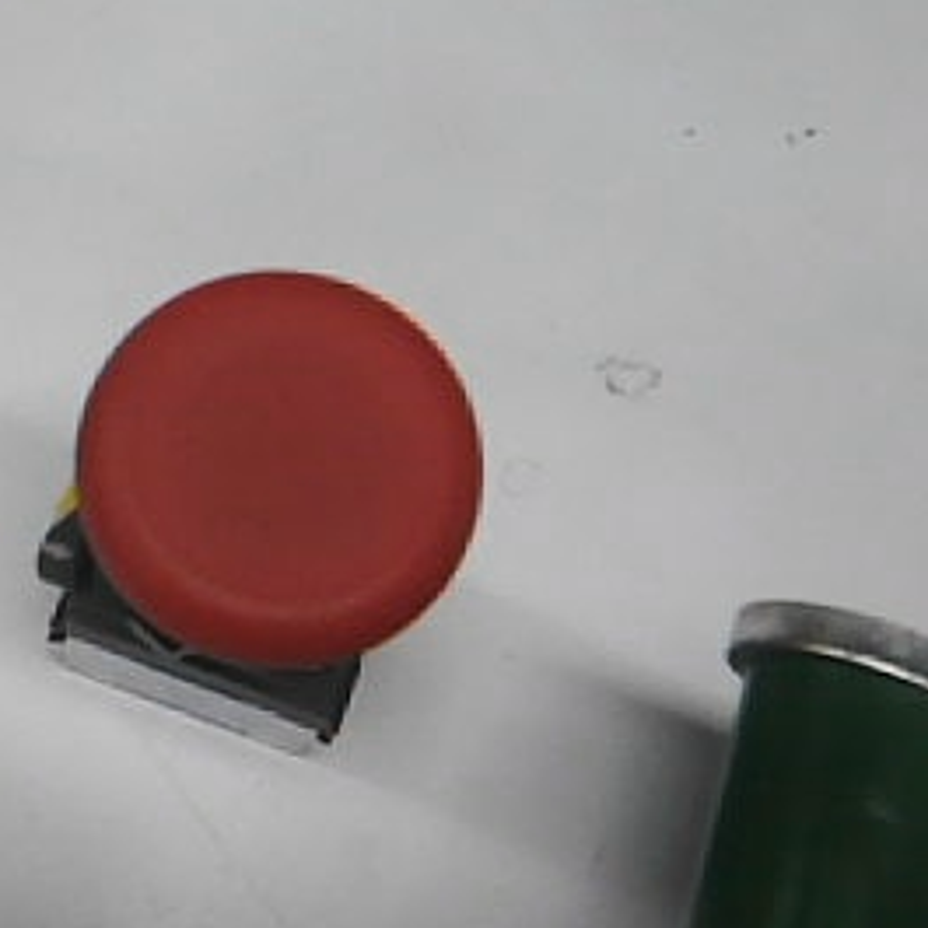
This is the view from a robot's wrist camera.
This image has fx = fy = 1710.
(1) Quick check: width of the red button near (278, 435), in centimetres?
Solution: 3.7 cm
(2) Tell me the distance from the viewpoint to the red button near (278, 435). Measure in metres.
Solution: 0.161 m
